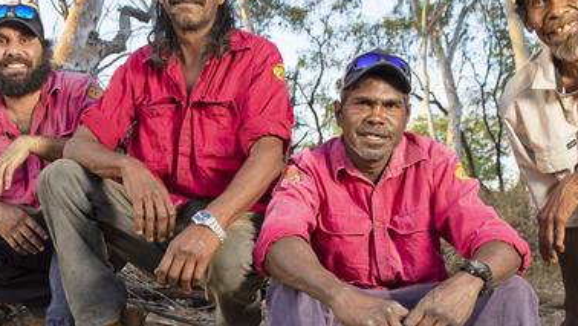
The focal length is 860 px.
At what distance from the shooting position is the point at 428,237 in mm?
2952

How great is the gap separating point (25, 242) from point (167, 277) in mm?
934

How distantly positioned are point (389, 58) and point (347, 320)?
93cm

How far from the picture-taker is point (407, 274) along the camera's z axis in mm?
2946

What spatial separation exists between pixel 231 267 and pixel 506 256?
952 mm

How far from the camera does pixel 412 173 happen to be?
2965 millimetres

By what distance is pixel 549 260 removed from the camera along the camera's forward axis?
10.8 ft

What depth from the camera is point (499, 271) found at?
2.54m

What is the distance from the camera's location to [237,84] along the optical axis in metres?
3.36

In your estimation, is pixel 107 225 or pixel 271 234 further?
pixel 107 225

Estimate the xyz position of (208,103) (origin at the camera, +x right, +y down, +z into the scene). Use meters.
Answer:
(-0.31, -0.23, 3.34)

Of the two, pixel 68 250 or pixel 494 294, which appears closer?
pixel 494 294

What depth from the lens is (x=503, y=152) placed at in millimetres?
19722

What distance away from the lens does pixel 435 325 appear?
2.43 meters

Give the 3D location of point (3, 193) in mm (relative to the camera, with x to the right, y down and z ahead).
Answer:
(-1281, 136, 3787)

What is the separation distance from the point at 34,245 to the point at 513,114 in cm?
205

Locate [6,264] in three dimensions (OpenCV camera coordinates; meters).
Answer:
(-1.24, 0.44, 3.70)

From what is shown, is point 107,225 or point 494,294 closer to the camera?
point 494,294

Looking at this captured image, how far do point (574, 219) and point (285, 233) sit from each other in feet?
4.64

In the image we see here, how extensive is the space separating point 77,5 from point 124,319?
8433mm

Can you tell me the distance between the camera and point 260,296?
3.34 meters
